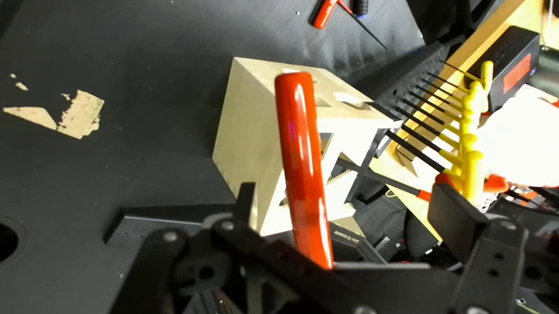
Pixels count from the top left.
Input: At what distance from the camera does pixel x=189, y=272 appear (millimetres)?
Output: Somewhere near 110 millimetres.
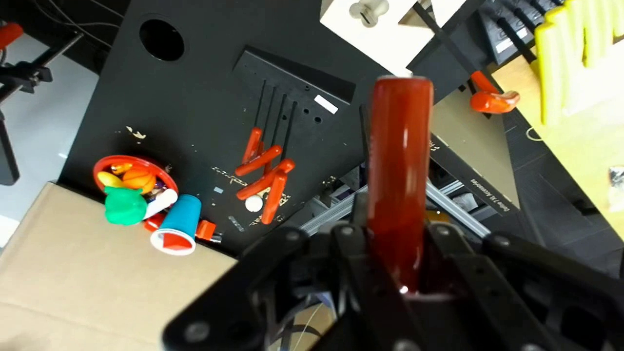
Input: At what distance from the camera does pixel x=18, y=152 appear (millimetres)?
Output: Somewhere near 1107 millimetres.
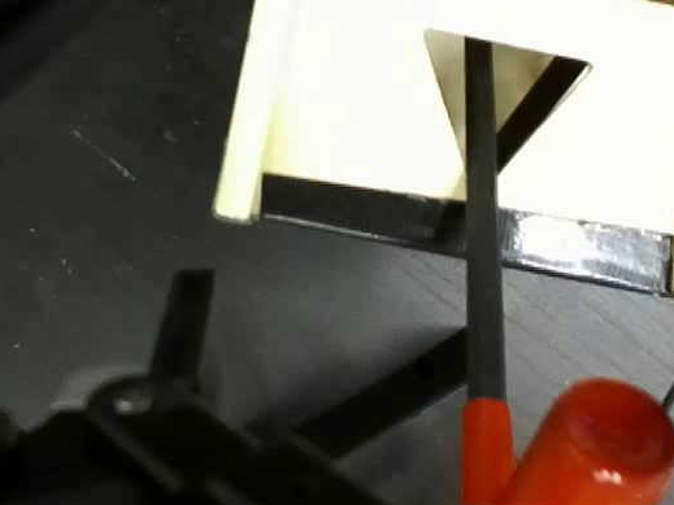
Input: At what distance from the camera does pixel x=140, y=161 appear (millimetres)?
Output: Somewhere near 386 millimetres.
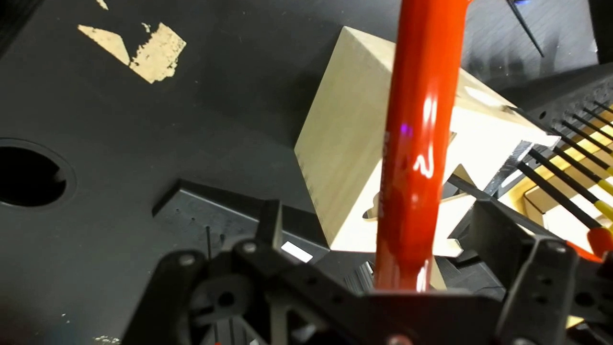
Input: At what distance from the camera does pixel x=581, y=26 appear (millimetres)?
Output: Somewhere near 381 millimetres.
